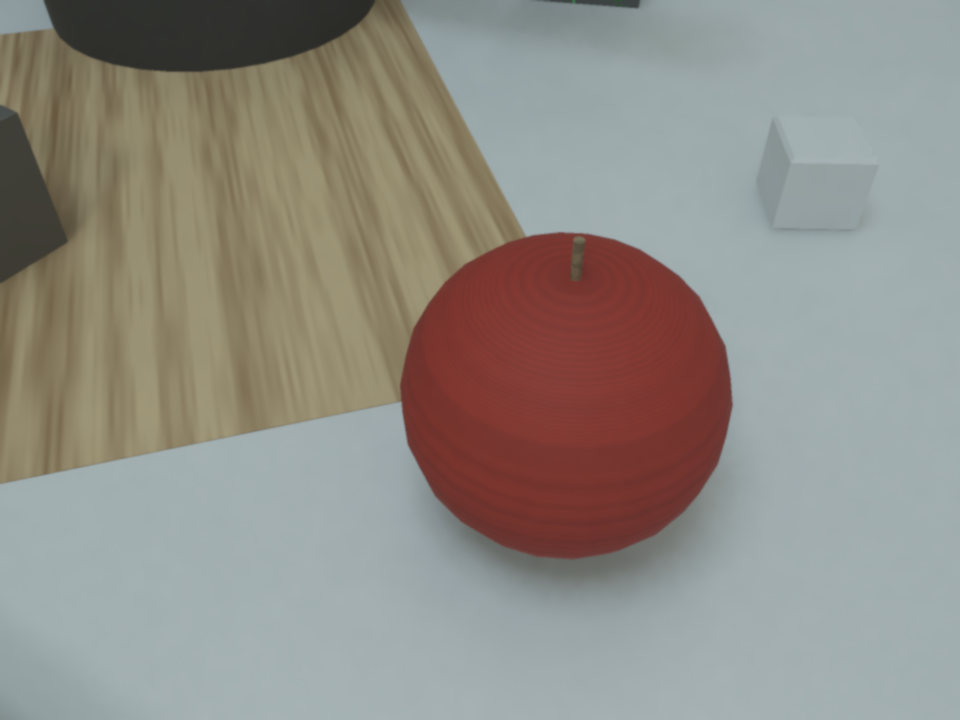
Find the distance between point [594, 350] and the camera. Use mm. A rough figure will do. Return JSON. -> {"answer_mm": 188}
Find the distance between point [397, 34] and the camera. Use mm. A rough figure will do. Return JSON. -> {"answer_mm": 444}
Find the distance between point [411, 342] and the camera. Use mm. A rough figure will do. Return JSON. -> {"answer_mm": 215}
